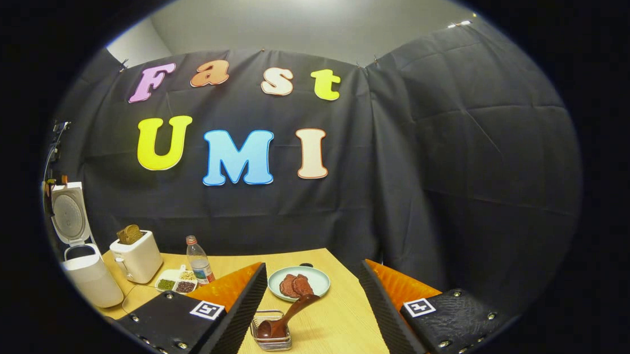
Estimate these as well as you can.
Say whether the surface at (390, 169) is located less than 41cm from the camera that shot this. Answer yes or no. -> no
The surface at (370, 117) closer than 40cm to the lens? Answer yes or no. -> no
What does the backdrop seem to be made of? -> Black fabric
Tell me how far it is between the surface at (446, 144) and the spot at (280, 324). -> about 90.4cm
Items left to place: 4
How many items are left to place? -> There are 4 items left to place.
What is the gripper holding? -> The gripper isn't holding anything.
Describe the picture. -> A fisheye view shows an open gripper over a light wooden table with a plate of food, a bottle and white appliances, in front of a black curtain with colorful letters.
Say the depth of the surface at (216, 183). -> about 78.4cm
